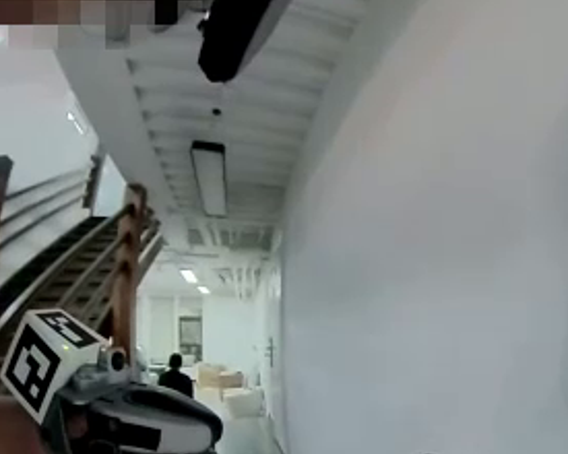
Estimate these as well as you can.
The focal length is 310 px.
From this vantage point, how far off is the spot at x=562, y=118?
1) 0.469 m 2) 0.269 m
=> 2)
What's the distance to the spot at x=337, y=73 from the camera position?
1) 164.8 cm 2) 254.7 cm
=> 1)
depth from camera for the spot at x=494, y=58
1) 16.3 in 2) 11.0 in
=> 1)
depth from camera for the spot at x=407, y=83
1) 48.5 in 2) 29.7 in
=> 2)
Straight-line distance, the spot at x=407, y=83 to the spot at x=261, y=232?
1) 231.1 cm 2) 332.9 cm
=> 2)
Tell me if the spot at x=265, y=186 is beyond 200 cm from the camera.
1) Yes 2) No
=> 1)
